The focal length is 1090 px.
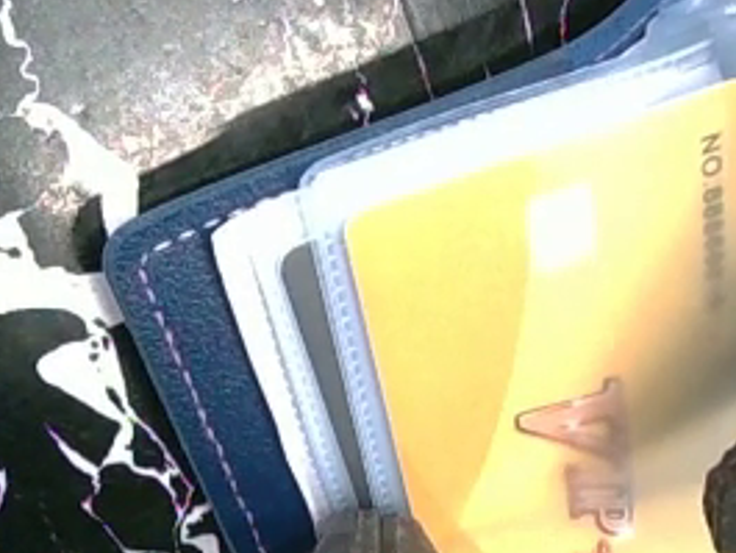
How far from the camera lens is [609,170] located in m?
0.134

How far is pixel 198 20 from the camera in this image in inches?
4.88

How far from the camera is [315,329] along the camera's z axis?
0.131 m

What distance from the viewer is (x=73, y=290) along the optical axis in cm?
12.5

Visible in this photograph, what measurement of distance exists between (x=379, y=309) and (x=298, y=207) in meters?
0.016

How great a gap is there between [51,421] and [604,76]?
0.078 m

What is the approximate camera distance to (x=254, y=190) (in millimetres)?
126

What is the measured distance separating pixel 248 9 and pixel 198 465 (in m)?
0.054

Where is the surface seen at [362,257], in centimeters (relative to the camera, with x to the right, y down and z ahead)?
(-0.1, -0.2, 12.7)

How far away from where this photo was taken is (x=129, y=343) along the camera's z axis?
0.129 m

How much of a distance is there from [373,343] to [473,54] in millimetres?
39

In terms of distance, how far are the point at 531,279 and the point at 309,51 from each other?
3.8 cm

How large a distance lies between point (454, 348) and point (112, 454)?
0.044 m

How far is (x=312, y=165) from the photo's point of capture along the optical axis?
12.7 cm

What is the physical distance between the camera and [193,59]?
0.125m

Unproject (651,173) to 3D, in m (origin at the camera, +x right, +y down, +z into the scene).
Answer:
(0.035, -0.012, 0.136)

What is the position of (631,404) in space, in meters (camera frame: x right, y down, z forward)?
(0.036, 0.018, 0.149)

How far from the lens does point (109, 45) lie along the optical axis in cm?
12.0
